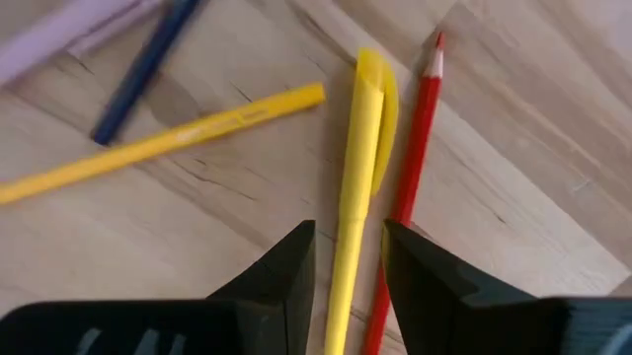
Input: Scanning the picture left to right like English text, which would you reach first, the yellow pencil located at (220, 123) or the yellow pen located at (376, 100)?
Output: The yellow pencil
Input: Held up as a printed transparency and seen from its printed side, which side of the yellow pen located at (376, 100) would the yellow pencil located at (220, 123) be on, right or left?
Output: Left
